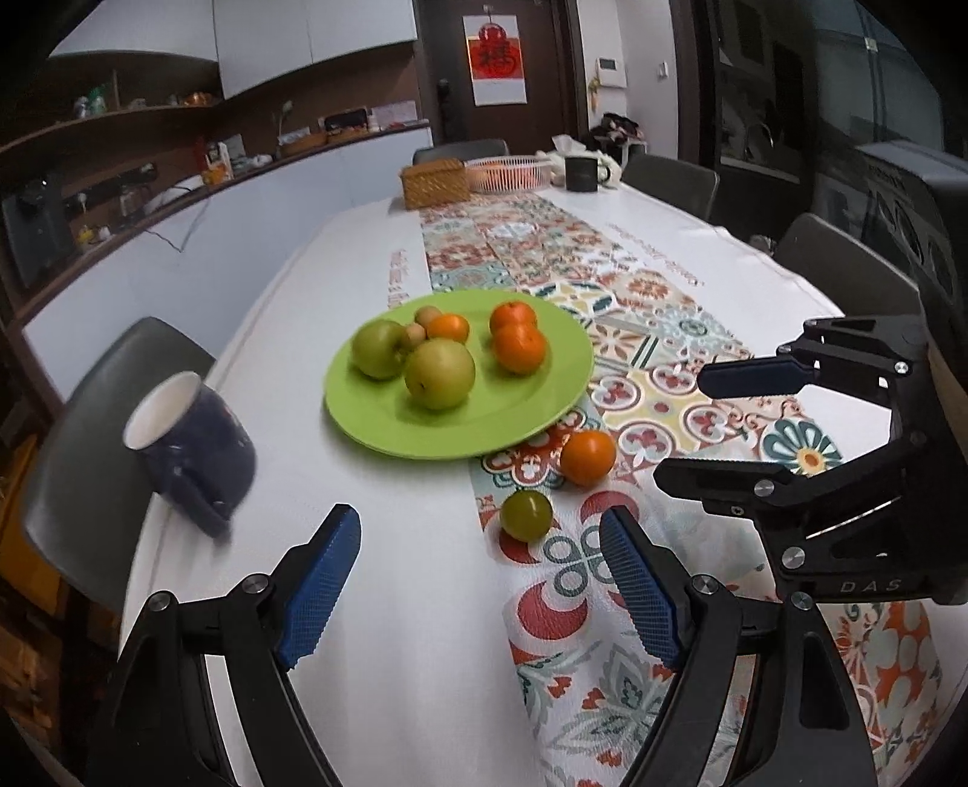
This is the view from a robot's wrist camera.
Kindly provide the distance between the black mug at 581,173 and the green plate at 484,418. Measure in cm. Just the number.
82.5
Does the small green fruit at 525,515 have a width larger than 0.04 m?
no
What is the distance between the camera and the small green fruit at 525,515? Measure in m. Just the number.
0.184
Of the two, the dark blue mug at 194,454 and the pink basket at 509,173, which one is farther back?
pink basket
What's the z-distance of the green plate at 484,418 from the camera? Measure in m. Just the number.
0.254
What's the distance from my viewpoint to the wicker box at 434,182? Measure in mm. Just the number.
757
